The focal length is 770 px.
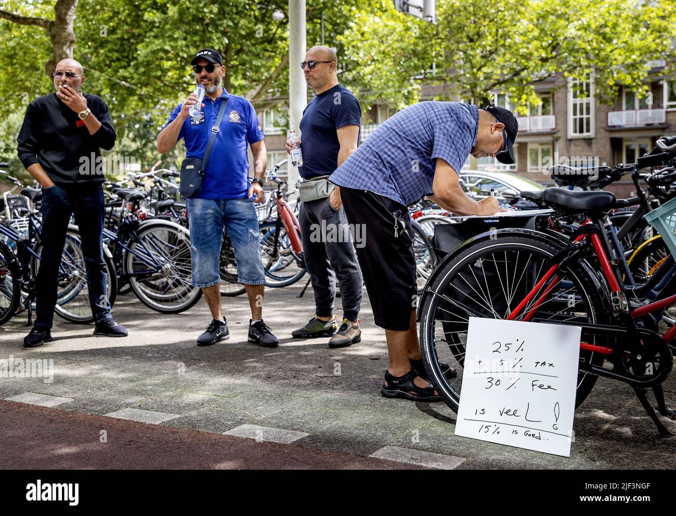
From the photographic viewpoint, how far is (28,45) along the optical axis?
1107 inches

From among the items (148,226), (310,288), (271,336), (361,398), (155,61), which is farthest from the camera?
(155,61)

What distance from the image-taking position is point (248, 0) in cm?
2369

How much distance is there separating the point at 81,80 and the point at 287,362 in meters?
2.81

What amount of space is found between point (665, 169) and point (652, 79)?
42.0 m

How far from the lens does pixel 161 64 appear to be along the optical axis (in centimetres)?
2464

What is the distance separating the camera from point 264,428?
3814 mm

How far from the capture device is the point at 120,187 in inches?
344

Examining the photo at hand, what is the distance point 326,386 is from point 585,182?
2706 mm

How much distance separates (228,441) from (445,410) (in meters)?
1.19

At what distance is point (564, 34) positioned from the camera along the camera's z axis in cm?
2650

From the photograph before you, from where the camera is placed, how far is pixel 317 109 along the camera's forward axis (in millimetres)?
5801

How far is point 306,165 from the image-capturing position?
19.6 feet

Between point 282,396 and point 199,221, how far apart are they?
1.99 m

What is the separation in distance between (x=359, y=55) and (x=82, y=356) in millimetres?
22652

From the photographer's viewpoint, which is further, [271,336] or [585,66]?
[585,66]

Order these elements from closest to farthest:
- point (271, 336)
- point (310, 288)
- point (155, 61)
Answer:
point (271, 336), point (310, 288), point (155, 61)

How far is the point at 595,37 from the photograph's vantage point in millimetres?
26812

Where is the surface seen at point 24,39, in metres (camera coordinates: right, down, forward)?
(-11.53, -8.03, 28.31)

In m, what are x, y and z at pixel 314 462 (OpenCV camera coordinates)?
(-0.10, 0.88, 3.32)

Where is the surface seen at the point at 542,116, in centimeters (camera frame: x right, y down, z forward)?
(1334, -924, 5034)

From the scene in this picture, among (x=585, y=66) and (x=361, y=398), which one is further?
(x=585, y=66)

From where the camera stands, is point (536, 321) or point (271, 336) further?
point (271, 336)
